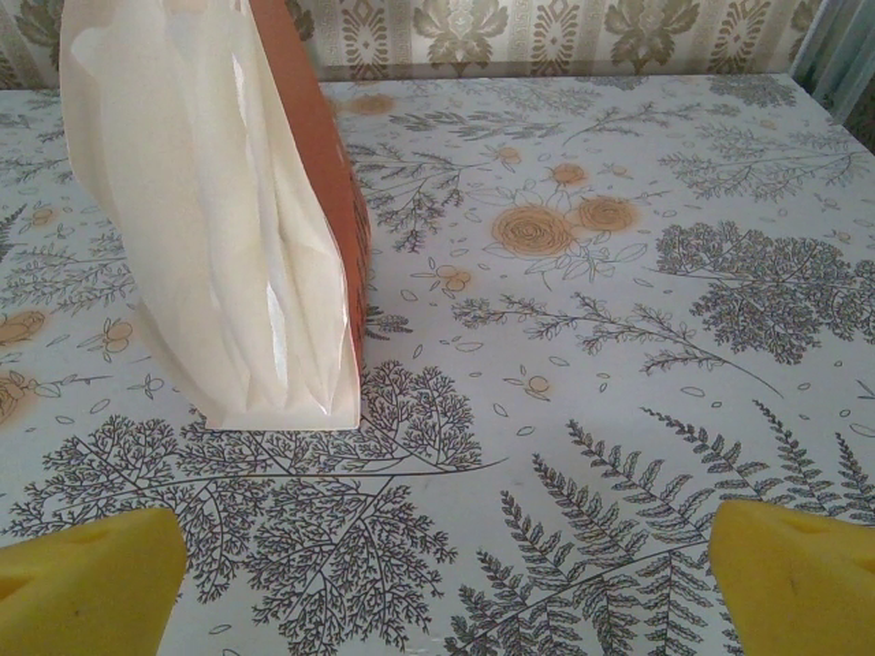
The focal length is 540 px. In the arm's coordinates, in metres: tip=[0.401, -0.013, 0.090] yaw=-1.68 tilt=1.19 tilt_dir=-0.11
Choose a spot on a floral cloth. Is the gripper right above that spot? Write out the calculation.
Floral cloth: pixel (621, 317)
Spot straight below the gripper: (449, 639)
Offset right in the picture: about 0.077 m
Offset up in the picture: about 0.121 m
Picture right, in the arm's axes = (cos(yaw), sin(yaw)) = (cos(-1.68), sin(-1.68)) = (-0.109, -0.994)
Picture up, in the arm's axes = (-sin(yaw), cos(yaw)) = (0.994, -0.109)
Move = offset right * picture right + offset up * picture up = 0.077 * (-0.109, -0.994) + 0.121 * (0.994, -0.109) = (0.112, -0.090) m
Target = tip + move = (0.401, -0.013) + (0.112, -0.090) = (0.513, -0.103) m
Length of the move = sqrt(0.112^2 + (-0.090)^2) = 0.144 m
Lined up (within 0.02 m)? 0.144 >= 0.02, so no
